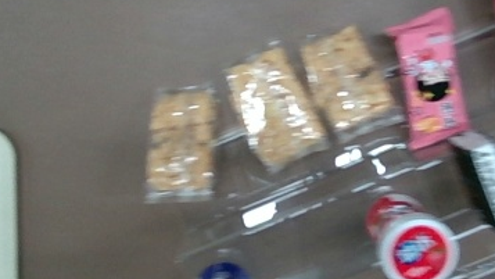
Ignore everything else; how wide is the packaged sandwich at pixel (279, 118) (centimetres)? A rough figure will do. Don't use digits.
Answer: seven centimetres
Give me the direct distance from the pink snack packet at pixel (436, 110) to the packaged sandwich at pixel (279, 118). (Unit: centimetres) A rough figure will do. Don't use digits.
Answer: fifteen centimetres
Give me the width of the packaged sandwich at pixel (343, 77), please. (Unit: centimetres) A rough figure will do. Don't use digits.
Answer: seven centimetres
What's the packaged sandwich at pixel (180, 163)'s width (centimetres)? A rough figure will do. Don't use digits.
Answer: six centimetres
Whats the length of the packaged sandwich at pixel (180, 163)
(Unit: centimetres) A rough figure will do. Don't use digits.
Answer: eleven centimetres
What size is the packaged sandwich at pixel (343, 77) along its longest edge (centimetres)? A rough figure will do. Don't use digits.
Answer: ten centimetres
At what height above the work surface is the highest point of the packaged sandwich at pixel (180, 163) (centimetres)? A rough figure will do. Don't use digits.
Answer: six centimetres
